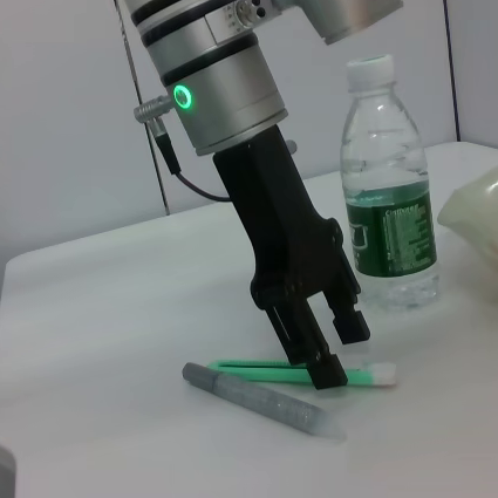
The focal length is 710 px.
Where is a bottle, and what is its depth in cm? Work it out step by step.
Position in the image: (383, 161)
Edges: (368, 60), (403, 309)
Size in pixels = √((403 − 368)² + (309 − 60)²) = 251 px
Real size ≈ 17.7 cm
Depth = focal length × real size / size in pixels = 710 × 17.7 / 251 = 50.1 cm
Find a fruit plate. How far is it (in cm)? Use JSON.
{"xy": [488, 211], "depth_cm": 56.9}
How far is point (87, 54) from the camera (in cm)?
81.0
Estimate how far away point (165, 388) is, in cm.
47.3
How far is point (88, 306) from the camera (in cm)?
63.7
